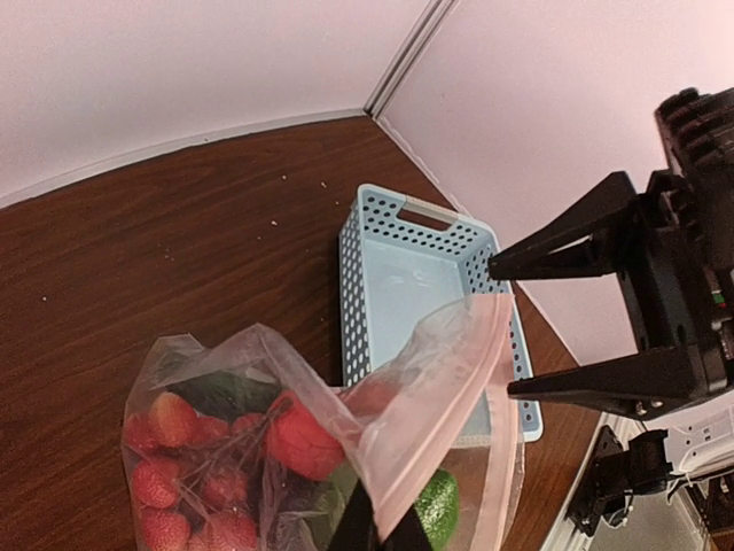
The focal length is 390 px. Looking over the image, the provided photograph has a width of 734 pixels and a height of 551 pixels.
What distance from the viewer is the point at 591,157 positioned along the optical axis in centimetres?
51.5

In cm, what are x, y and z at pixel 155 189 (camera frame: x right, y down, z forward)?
(-26.4, -11.6, 39.9)

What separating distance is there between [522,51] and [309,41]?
0.336m

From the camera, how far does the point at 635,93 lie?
0.430 m

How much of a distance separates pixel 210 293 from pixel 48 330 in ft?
0.570

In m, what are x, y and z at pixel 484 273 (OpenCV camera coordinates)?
(0.148, -0.018, 0.515)

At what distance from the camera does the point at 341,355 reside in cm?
41.1

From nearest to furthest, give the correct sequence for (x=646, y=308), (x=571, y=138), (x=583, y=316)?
(x=646, y=308), (x=571, y=138), (x=583, y=316)

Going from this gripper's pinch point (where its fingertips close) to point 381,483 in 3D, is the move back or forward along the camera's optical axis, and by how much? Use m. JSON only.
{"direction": "back", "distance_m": 0.019}

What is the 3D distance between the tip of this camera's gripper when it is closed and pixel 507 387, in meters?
0.081

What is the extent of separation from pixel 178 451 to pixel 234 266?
0.685 feet

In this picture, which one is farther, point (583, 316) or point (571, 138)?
point (583, 316)

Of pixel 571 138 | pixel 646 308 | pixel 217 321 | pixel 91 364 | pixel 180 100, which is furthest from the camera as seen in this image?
pixel 571 138

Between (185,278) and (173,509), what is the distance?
227mm

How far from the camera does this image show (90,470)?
235 millimetres

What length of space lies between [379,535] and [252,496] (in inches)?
9.03

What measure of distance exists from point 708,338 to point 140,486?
14.07 inches

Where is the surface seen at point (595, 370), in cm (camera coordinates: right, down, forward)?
(8.3, 3.2, 12.9)

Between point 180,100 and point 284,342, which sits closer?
point 284,342

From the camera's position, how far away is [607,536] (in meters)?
0.440

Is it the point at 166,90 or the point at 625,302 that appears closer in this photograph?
the point at 625,302

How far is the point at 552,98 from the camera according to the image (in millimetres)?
517

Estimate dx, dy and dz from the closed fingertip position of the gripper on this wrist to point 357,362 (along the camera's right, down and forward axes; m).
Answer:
(-0.020, 0.019, 0.271)

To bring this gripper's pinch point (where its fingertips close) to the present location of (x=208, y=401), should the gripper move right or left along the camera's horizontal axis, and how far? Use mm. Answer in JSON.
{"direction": "left", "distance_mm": 146}

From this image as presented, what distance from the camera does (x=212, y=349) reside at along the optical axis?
1.128ft

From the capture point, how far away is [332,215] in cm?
51.2

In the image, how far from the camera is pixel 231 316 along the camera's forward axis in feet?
1.222
